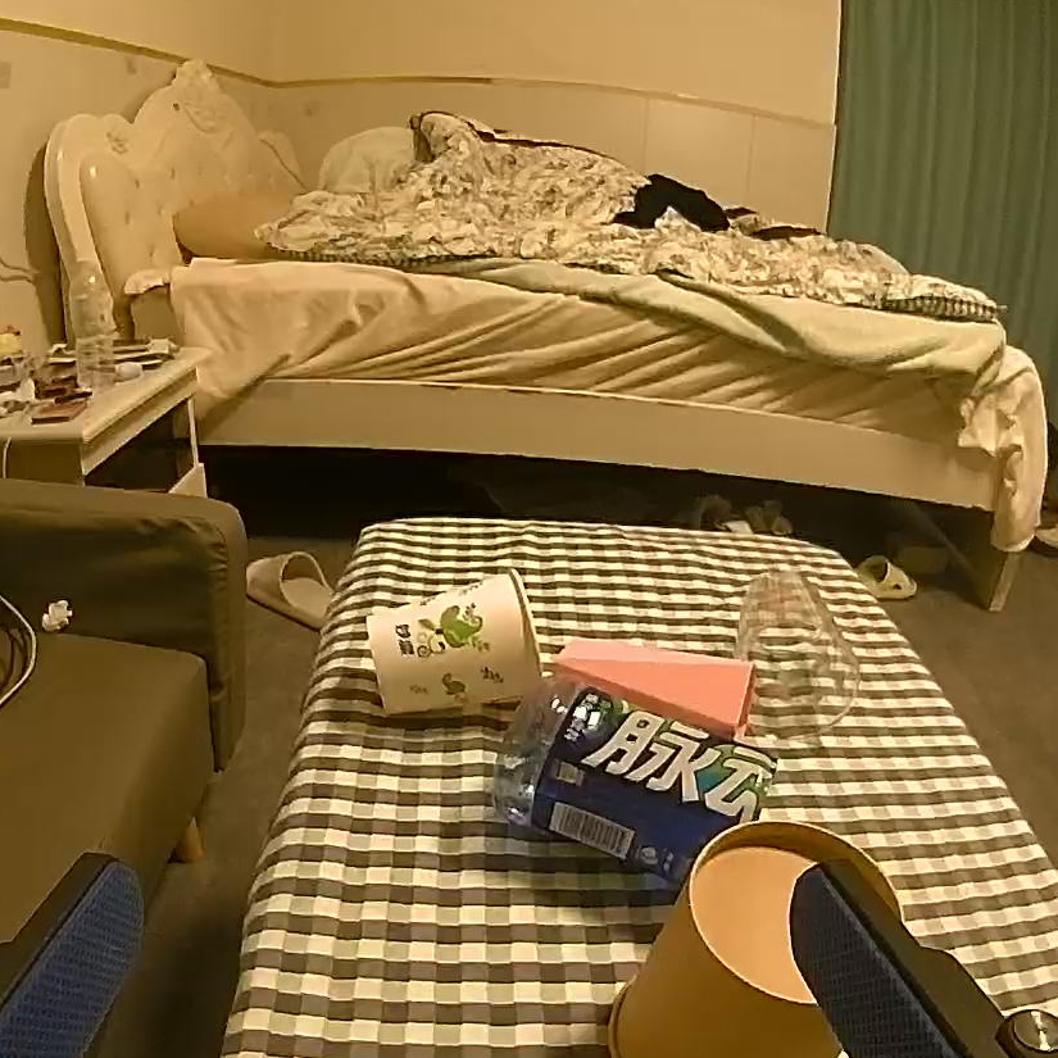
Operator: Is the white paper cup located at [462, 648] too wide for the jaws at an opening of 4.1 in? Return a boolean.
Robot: False
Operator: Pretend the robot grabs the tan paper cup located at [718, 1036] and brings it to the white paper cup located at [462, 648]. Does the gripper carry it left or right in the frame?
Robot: Left
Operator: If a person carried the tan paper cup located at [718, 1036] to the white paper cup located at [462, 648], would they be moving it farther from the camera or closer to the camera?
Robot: Farther
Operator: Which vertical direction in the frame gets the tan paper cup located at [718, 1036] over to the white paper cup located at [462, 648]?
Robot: Up
